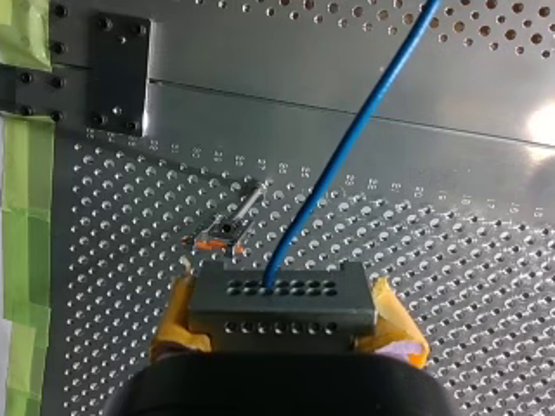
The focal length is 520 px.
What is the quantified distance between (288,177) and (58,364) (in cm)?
31.9

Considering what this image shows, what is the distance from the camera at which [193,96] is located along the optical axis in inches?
18.06

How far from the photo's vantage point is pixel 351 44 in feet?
1.414

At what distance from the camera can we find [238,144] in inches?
18.28

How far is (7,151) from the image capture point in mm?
494

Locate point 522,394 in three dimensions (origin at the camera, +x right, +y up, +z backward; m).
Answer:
(0.230, -0.175, -0.487)

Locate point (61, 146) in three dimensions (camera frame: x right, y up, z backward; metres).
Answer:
(-0.200, 0.057, -0.486)

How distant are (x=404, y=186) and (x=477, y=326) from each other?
14.8 cm

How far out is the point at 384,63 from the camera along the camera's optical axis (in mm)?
432

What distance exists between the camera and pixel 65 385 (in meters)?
0.552

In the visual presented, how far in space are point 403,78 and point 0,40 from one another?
0.351 m

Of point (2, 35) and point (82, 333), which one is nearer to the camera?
point (2, 35)

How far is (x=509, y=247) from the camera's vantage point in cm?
45.5

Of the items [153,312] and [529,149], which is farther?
[153,312]

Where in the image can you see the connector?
(283, 300)

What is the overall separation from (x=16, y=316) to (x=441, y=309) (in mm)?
425

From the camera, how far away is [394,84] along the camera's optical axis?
0.434 m
